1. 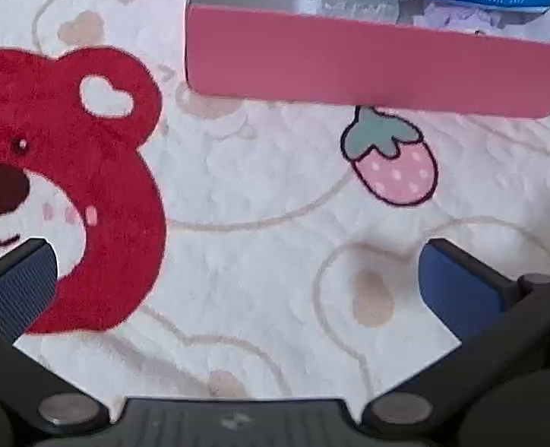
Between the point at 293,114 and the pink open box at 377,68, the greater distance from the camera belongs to the point at 293,114.
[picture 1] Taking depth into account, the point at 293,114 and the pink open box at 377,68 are 8 cm apart.
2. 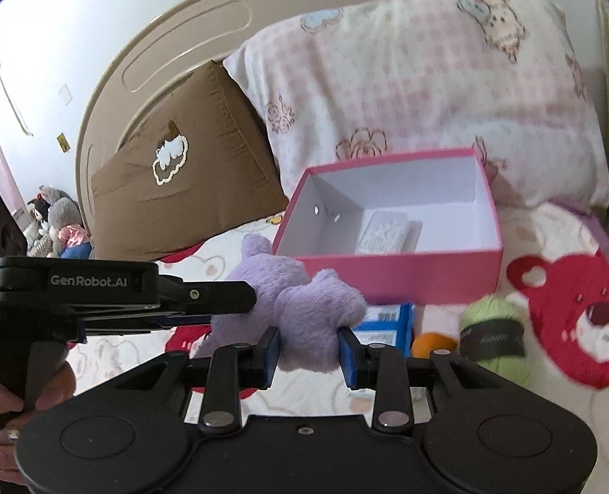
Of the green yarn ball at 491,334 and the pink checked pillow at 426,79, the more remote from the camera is the pink checked pillow.
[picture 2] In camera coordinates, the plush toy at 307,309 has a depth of 13 cm.
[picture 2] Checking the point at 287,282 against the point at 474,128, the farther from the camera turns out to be the point at 474,128.
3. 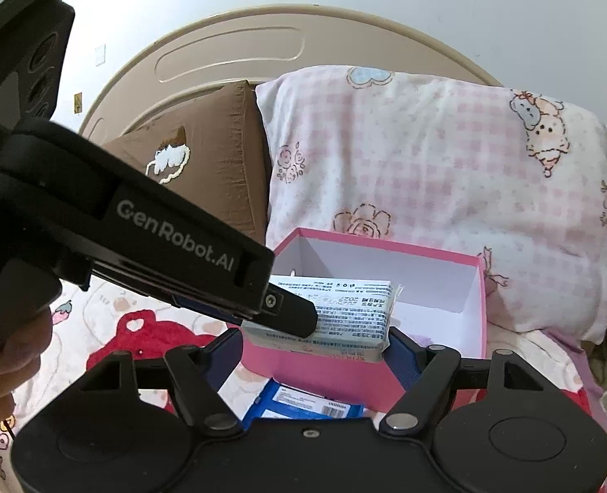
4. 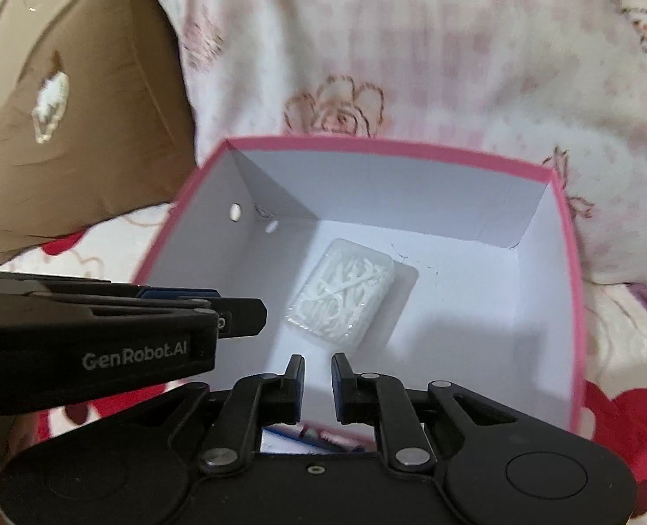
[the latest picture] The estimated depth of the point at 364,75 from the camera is 25 cm.
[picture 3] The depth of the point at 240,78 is 57 cm.
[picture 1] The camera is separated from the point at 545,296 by 9 cm.
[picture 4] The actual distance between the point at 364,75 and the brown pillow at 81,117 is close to 35 cm.
